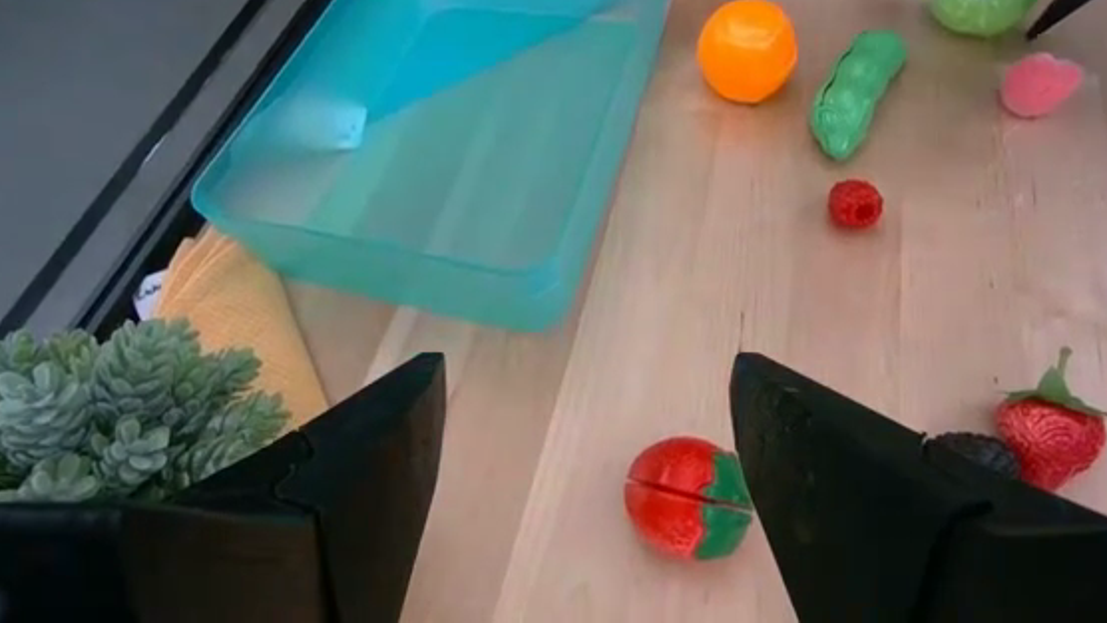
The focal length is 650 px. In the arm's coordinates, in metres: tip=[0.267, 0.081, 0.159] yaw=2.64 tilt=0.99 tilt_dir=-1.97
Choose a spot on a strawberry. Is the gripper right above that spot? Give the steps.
Strawberry: at (1052, 430)
Going straight down, the gripper lands at: (633, 581)
Error right in the image ≈ 0.155 m
Error up in the image ≈ 0.040 m
Image right, in the arm's axes = (cos(yaw), sin(yaw)) = (cos(2.64), sin(2.64)) = (-0.877, 0.481)
Image up, in the arm's axes = (-sin(yaw), cos(yaw)) = (-0.481, -0.877)
Move = error right × image right + error up × image up = 0.155 × (-0.877, 0.481) + 0.040 × (-0.481, -0.877) = (-0.155, 0.039) m
Target = tip + move = (0.267, 0.081) + (-0.155, 0.039) = (0.112, 0.120) m
Length of the move = √((-0.155)² + 0.039²) = 0.160 m
Lined up (within 0.02 m)? 0.160 ≥ 0.02, so no
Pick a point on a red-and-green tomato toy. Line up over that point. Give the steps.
Red-and-green tomato toy: at (689, 504)
Going straight down, the gripper lands at: (633, 581)
Error right in the image ≈ 0.023 m
Error up in the image ≈ 0.017 m
Image right, in the arm's axes = (cos(yaw), sin(yaw)) = (cos(2.64), sin(2.64)) = (-0.877, 0.481)
Image up, in the arm's axes = (-sin(yaw), cos(yaw)) = (-0.481, -0.877)
Move = error right × image right + error up × image up = 0.023 × (-0.877, 0.481) + 0.017 × (-0.481, -0.877) = (-0.028, -0.004) m
Target = tip + move = (0.267, 0.081) + (-0.028, -0.004) = (0.239, 0.077) m
Length of the move = √((-0.028)² + (-0.004)²) = 0.028 m
Already lined up (within 0.02 m)? 0.028 ≥ 0.02, so no
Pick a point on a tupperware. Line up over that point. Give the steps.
Tupperware: at (411, 176)
Going straight down, the gripper lands at: (633, 581)
Error right in the image ≈ -0.111 m
Error up in the image ≈ 0.222 m
Image right, in the arm's axes = (cos(yaw), sin(yaw)) = (cos(2.64), sin(2.64)) = (-0.877, 0.481)
Image up, in the arm's axes = (-sin(yaw), cos(yaw)) = (-0.481, -0.877)
Move = error right × image right + error up × image up = -0.111 × (-0.877, 0.481) + 0.222 × (-0.481, -0.877) = (-0.009, -0.248) m
Target = tip + move = (0.267, 0.081) + (-0.009, -0.248) = (0.258, -0.167) m
Length of the move = √((-0.009)² + (-0.248)²) = 0.248 m
Already lined up (within 0.02 m)? 0.248 ≥ 0.02, so no
